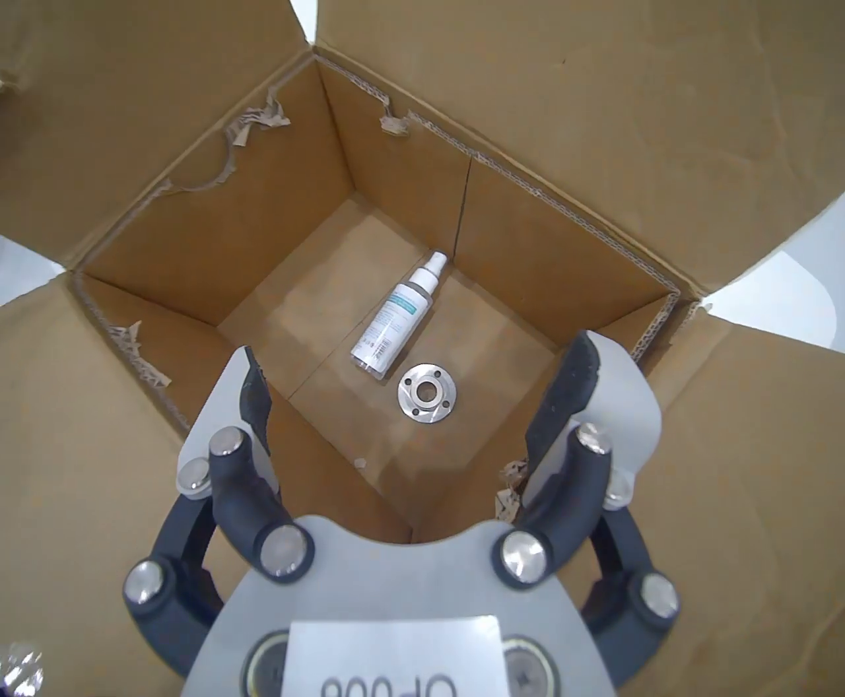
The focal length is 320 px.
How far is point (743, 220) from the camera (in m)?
0.131
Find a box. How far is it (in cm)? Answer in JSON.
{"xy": [197, 197], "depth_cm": 22.7}
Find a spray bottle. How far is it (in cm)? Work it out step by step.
Pixel: (396, 319)
Edge pixels: (364, 370), (442, 253)
Size in pixels = √((442 - 364)² + (370 - 253)²) = 141 px
Physical size ≈ 13.7 cm
Distance from the camera = focal length × physical size / size in pixels = 320 × 13.7 / 141 = 31.1 cm
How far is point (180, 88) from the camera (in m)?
0.179
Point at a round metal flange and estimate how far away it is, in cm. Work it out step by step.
Pixel: (427, 392)
Edge pixels: (426, 363), (426, 424)
Size in pixels = 424 - 363 = 61 px
Physical size ≈ 5.7 cm
Distance from the camera = focal length × physical size / size in pixels = 320 × 5.7 / 61 = 29.9 cm
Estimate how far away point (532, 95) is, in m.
0.157
